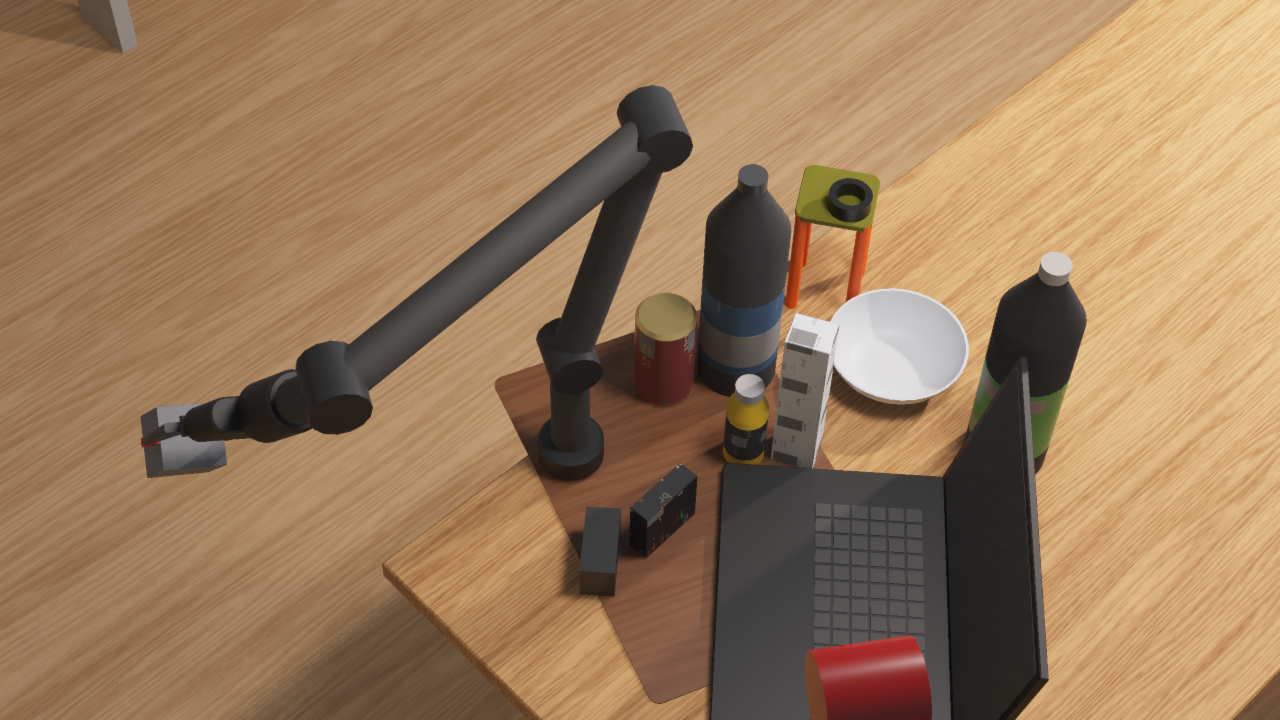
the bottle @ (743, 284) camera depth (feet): 6.7
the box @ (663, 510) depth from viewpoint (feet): 6.6
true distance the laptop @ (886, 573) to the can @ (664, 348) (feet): 1.1
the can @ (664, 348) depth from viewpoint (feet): 6.8
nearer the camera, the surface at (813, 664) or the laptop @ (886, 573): surface at (813, 664)
